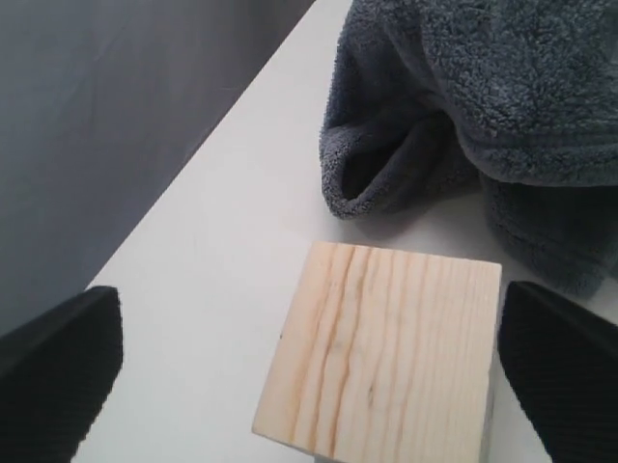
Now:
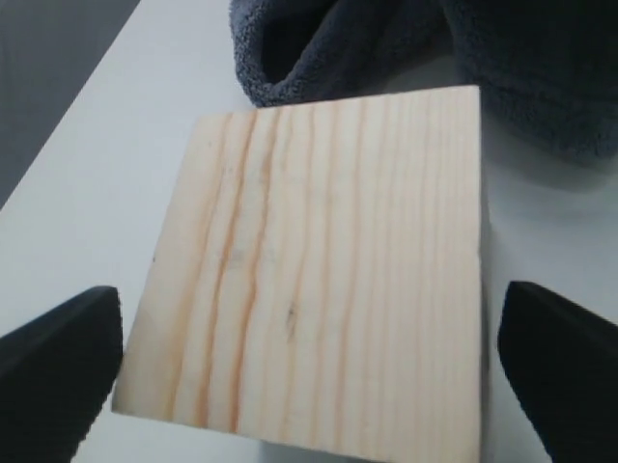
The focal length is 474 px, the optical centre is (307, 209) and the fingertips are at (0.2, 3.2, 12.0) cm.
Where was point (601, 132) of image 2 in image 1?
[580, 281]
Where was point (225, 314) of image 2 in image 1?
[328, 382]
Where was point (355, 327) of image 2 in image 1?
[410, 407]
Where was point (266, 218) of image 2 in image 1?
[358, 323]
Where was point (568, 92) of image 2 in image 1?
[561, 247]
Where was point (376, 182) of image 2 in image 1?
[429, 313]
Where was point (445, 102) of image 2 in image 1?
[479, 271]
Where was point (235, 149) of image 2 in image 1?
[339, 270]
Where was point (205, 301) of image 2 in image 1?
[315, 371]
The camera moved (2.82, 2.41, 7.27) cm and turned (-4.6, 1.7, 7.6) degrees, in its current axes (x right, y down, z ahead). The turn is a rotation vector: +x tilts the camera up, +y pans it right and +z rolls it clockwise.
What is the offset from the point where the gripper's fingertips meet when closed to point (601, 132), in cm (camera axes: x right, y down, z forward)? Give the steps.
Same point in image 1: (580, 281)
Lens distortion: small
Without the rotation = (580, 281) rotated by (4.6, -1.7, -7.6) degrees = (565, 207)
Disparity in y = 207 - 132 = 75 px
Pixels from centre = 207 - 209 = -2 px
Depth = (focal length × move down - pixels from centre × move ahead) / disparity = (474 × 2.41 - (-2) × 7.27) / 75 = (1142.34 - (-14.54)) / 75 = 1156.88 / 75 = 15.4 cm
Right of the camera = (x - centre x) × depth / focal length = (601 - 307) × 15.4 / 474 = 9.6 cm
Down from the camera = (y - centre y) × depth / focal length = (132 - 209) × 15.4 / 474 = -2.5 cm
Offset = (right, down, depth) - fingertips = (9.6, -2.5, 15.4) - (0.2, 3.2, 12.0) = (9.4, -5.7, 3.4) cm
Would the fingertips close on that exact spot? no
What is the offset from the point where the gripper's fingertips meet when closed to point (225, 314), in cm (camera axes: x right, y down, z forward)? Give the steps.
Same point in image 1: (328, 382)
Lens distortion: small
Without the rotation = (328, 382) rotated by (4.6, -1.7, -7.6) degrees = (333, 337)
Disparity in x = 333 - 225 = 108 px
Pixels from centre = 333 - 307 = 26 px
Depth = (focal length × move right - pixels from centre × move ahead) / disparity = (474 × 2.82 - 26 × 7.27) / 108 = (1336.68 - 189.02) / 108 = 1147.66 / 108 = 10.6 cm
Right of the camera = (x - centre x) × depth / focal length = (225 - 307) × 10.6 / 474 = -1.8 cm
Down from the camera = (y - centre y) × depth / focal length = (314 - 209) × 10.6 / 474 = 2.3 cm
Offset = (right, down, depth) - fingertips = (-1.8, 2.3, 10.6) - (0.2, 3.2, 12.0) = (-2.0, -0.9, -1.4) cm
Would the fingertips close on that exact spot? maybe
